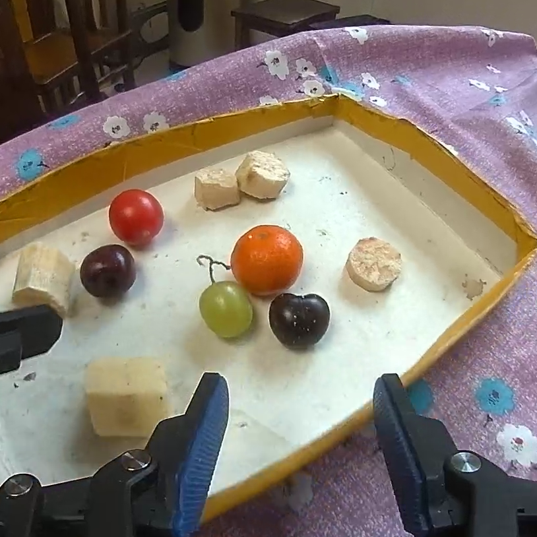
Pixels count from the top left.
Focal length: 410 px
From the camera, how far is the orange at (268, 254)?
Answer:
19.0 centimetres
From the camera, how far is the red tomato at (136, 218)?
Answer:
20.1 centimetres
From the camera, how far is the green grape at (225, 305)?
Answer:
18.1 centimetres
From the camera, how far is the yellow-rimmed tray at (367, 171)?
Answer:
27.5 centimetres
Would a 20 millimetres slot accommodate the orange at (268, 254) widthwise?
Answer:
nope
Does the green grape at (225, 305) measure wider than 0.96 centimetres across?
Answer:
yep
